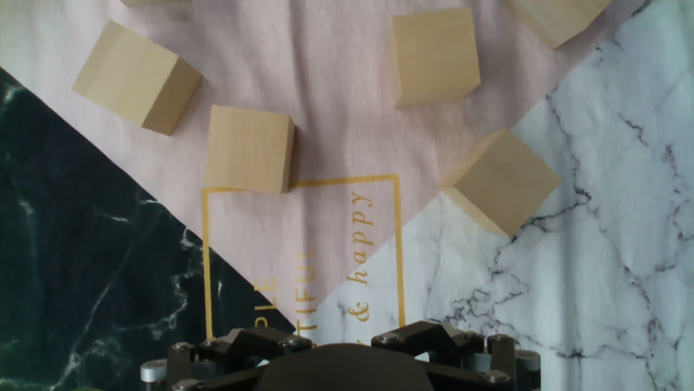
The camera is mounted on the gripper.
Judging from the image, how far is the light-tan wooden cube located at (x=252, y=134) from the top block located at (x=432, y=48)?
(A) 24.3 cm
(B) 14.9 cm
(B)
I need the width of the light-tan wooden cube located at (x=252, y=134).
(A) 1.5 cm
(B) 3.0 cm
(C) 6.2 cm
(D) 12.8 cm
(C)
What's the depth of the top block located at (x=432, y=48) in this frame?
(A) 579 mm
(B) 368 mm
(B)
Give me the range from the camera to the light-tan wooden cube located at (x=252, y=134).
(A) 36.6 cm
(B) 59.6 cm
(A)
